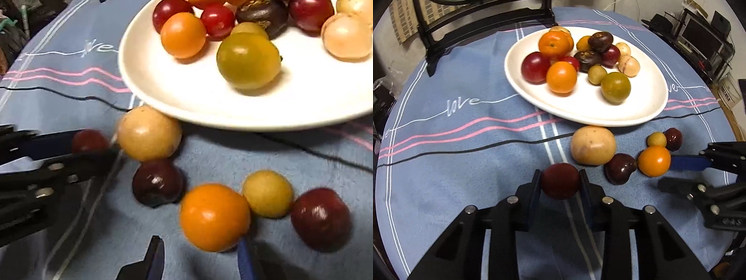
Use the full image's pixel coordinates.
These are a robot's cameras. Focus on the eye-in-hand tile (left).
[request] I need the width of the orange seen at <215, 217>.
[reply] 4 cm
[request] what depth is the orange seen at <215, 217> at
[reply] 12 cm
